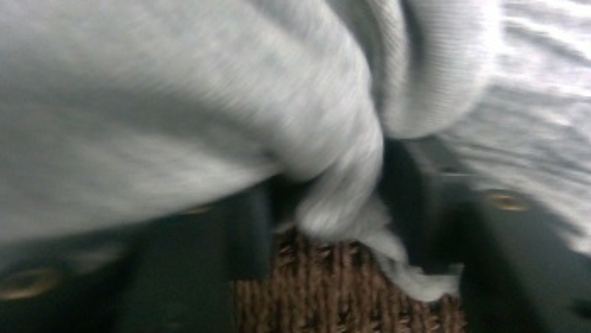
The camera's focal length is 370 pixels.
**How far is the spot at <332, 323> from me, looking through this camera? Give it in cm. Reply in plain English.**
The camera sees the spot at <332, 323> at a depth of 11.4 cm.

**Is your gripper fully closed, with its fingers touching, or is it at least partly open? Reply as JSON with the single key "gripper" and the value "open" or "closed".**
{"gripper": "open"}

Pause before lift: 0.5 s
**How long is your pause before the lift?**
My pause before the lift is 0.5 s.

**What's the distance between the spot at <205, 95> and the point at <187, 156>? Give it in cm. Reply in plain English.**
distance from the spot at <205, 95> to the point at <187, 156> is roughly 1.4 cm

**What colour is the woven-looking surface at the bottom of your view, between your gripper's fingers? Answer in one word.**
Brown

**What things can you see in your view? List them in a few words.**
Grey fabric, dark gripper fingers, brown woven surface

